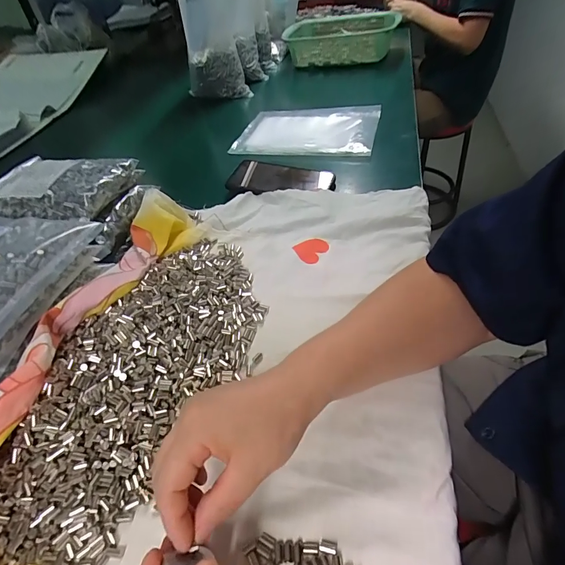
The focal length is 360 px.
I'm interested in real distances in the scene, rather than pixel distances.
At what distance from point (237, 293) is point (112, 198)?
0.212 metres

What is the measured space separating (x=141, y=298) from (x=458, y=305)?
0.316 metres

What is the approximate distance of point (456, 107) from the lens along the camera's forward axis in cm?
118.3

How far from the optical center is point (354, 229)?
0.473 meters

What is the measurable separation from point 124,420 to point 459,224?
328mm

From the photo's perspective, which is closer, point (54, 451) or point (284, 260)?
point (54, 451)

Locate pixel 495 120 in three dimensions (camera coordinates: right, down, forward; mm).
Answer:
(749, -572, 1282)

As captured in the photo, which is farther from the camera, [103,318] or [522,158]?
[522,158]

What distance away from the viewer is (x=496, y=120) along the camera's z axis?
50.64 inches

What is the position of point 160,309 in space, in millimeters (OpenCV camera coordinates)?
(-128, 29, 383)

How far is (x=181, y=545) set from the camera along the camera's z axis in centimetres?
20.5

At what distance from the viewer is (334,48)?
0.891 m

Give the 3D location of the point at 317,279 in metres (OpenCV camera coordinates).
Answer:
(0.042, -0.003, 0.431)

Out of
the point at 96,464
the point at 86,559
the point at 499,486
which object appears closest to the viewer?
the point at 86,559

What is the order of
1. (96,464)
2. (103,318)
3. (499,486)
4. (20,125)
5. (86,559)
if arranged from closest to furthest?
(86,559) < (96,464) < (103,318) < (499,486) < (20,125)

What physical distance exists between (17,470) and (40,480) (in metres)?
0.024

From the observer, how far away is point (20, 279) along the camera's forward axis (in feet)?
1.103

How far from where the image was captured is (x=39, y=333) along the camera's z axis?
34.0 centimetres

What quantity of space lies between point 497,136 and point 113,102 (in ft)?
4.481

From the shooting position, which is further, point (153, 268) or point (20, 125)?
point (20, 125)

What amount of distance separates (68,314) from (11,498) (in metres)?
0.160

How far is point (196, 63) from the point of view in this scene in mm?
844

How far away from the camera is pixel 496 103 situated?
122.3 centimetres
